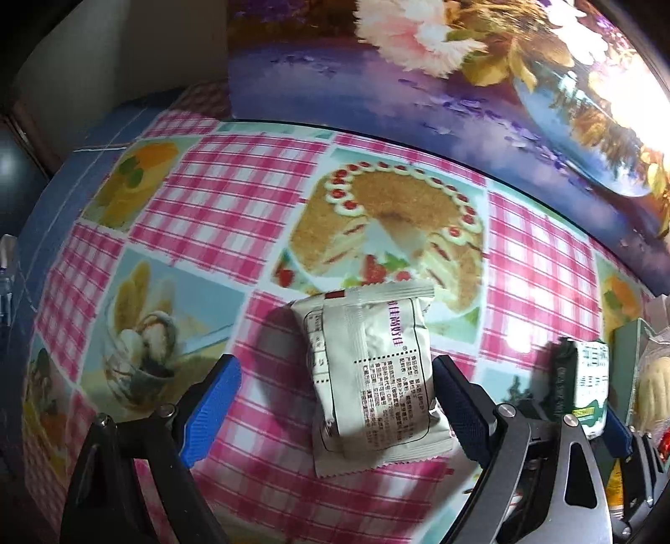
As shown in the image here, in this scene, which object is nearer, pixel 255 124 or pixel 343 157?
pixel 343 157

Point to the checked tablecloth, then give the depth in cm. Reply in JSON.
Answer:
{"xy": [218, 201], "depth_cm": 15.6}

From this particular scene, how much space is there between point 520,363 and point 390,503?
0.10 meters

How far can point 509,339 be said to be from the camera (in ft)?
0.39

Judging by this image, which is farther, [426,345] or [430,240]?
[430,240]

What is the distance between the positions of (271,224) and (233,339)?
7.0 cm

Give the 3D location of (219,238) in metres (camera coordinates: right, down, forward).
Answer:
(-0.070, -0.030, 0.144)

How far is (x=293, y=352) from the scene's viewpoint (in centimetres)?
12.1

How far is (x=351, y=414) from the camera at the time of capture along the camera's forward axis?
9.4 cm

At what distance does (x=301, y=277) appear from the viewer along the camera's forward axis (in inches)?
5.29

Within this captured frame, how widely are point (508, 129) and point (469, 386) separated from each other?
0.17 m

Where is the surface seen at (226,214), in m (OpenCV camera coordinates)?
(-0.069, -0.047, 0.151)

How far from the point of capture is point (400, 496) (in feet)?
0.30

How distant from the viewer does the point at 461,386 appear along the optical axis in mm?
82

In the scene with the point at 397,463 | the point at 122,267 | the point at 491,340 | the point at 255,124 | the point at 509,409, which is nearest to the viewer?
the point at 509,409

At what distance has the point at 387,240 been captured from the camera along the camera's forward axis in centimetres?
14.1

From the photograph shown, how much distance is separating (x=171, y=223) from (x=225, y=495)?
6.89 inches

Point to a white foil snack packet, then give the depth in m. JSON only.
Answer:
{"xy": [369, 377], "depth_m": 0.098}

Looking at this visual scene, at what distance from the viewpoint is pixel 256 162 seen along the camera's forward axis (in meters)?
0.17
